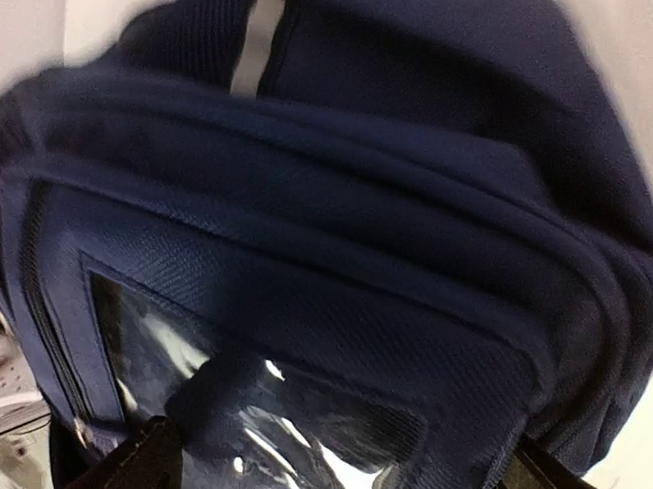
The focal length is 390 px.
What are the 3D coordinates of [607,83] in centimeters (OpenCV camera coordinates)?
(9.5, -5.4, 10.2)

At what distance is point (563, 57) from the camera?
0.346 feet

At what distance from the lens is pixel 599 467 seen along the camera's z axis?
4.79 inches

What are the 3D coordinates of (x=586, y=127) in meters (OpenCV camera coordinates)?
(0.085, -0.038, 0.105)

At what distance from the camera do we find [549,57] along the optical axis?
0.106 metres

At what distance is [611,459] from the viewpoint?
0.388ft

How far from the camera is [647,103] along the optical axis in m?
0.094

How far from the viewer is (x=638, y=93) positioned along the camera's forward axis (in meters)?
0.095

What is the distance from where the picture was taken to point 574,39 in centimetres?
10.5

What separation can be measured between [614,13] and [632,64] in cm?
1.9

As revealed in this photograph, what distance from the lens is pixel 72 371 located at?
11.0 centimetres

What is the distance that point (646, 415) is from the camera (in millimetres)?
108

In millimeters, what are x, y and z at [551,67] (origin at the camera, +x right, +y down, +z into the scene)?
(74, -58, 107)
